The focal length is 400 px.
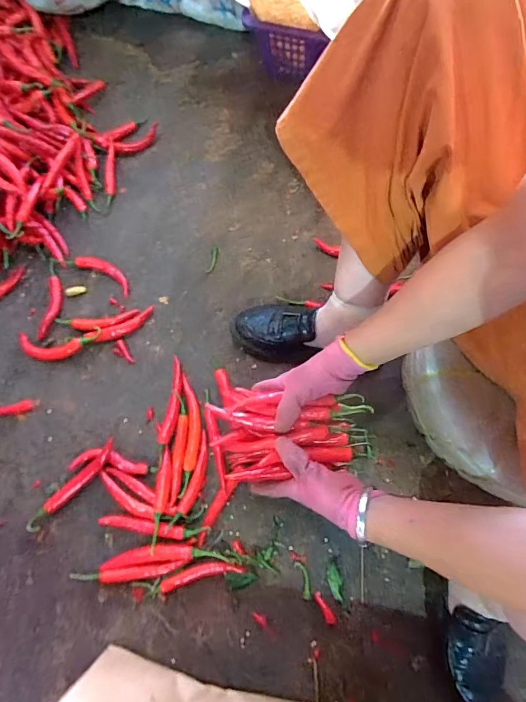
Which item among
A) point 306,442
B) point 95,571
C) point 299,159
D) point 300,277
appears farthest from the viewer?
point 300,277

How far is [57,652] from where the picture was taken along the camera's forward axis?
1.805 feet

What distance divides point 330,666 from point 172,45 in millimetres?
1216

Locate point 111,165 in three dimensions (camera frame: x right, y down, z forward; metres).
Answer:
(-0.299, -0.367, 0.805)

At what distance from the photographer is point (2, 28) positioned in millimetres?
810

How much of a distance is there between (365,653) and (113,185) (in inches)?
34.89

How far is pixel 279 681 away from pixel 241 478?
0.266 meters

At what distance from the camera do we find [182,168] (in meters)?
0.822

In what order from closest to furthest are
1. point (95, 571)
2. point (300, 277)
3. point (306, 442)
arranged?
point (306, 442)
point (95, 571)
point (300, 277)

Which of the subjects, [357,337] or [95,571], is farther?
[95,571]

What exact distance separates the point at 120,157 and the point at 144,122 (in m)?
0.099

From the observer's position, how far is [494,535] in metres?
0.347

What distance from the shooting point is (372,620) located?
0.556 meters

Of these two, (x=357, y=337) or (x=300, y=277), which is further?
(x=300, y=277)

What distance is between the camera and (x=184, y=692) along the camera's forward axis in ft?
1.581

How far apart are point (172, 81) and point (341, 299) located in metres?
0.702

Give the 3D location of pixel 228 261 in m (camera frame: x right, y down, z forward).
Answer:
(-0.062, -0.163, 0.740)

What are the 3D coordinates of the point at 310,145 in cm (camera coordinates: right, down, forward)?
(5.2, -22.8, 44.8)

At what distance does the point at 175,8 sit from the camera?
0.910m

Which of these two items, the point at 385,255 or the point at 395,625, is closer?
the point at 385,255

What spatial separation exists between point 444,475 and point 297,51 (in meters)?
0.823

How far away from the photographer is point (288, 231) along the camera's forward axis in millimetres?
764

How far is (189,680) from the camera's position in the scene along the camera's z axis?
0.502 m
